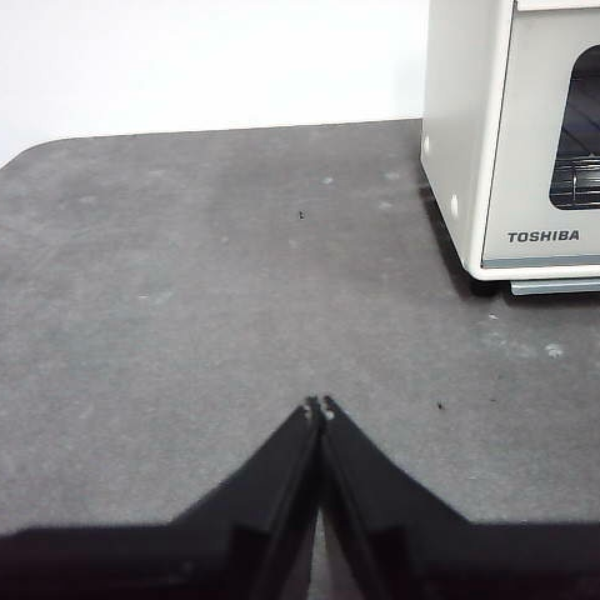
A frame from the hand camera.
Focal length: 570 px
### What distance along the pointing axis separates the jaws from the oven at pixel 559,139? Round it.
about 21 centimeters

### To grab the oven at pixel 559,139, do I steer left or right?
right

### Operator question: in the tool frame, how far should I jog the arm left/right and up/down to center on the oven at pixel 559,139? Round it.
13 centimeters right, 5 centimeters up

